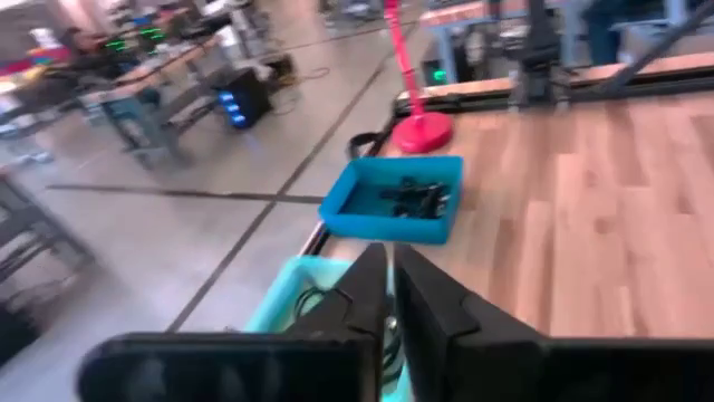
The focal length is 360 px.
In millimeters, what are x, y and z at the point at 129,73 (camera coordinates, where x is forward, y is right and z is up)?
(3534, -2269, 1301)

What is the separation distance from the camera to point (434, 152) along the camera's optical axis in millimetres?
868

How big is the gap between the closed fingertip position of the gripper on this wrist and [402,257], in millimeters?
16

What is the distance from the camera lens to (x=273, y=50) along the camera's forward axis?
5.404m

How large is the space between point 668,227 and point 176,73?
438.7 centimetres

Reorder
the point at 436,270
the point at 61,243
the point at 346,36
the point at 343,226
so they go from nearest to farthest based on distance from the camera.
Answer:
the point at 436,270
the point at 343,226
the point at 61,243
the point at 346,36

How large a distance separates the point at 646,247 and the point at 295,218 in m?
2.108

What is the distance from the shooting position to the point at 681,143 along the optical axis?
0.648 m

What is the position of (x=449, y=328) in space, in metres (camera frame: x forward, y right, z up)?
(0.063, 0.016, -0.022)

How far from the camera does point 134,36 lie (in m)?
3.649

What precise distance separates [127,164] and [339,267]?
15.258 ft

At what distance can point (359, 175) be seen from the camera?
2.733ft

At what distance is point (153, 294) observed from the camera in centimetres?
225.9

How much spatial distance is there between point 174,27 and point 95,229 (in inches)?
89.34

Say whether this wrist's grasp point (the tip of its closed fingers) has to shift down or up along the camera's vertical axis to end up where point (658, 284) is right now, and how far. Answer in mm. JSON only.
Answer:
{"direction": "down", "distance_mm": 85}

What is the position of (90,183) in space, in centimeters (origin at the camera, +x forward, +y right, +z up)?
(413.0, -310.4, 24.4)

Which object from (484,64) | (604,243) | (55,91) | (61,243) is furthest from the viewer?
(55,91)

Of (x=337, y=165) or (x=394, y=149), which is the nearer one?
(x=394, y=149)

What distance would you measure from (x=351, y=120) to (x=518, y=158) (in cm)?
280.8

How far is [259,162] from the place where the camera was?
330.6 centimetres

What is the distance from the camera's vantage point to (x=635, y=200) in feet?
1.911

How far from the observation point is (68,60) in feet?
11.584

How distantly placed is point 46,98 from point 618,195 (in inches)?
208.88

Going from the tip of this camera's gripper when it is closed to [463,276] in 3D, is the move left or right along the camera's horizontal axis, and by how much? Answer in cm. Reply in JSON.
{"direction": "right", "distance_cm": 15.4}

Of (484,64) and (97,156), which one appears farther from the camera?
(97,156)

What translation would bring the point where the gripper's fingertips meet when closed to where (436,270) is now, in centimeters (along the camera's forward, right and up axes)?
(-2.3, 0.8, 0.3)

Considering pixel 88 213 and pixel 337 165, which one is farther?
pixel 88 213
